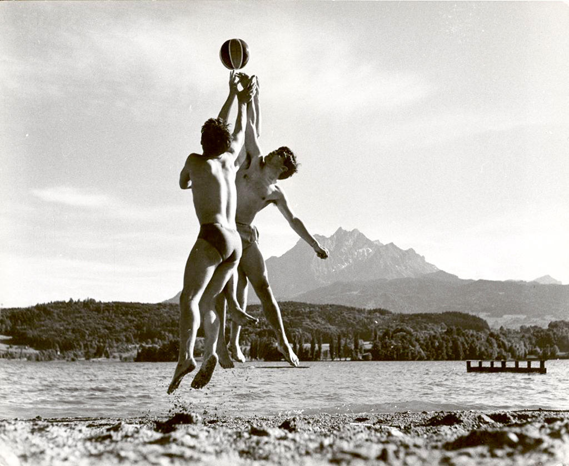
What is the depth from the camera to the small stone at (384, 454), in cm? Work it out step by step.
Opposite edges: (385, 447), (385, 463)
True size parallel to the image plane ≈ 14.5 cm
Size in pixels = 463 - 447 = 16 px
Focal length ≈ 670 px
Depth = focal length · true size / size in pixels = 670 · 14.5 / 16 = 607.2 cm
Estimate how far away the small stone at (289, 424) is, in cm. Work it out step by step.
Opposite edges: (278, 426), (297, 426)
True size parallel to the image plane ≈ 22.5 cm
Size in pixels = 297 - 278 = 19 px
Depth = focal length · true size / size in pixels = 670 · 22.5 / 19 = 793.4 cm
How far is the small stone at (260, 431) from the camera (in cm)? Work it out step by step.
Opposite edges: (249, 430), (270, 434)
True size parallel to the image plane ≈ 20.5 cm
Size in pixels = √((270 - 249)² + (434 - 430)²) = 21 px
Depth = focal length · true size / size in pixels = 670 · 20.5 / 21 = 654.0 cm
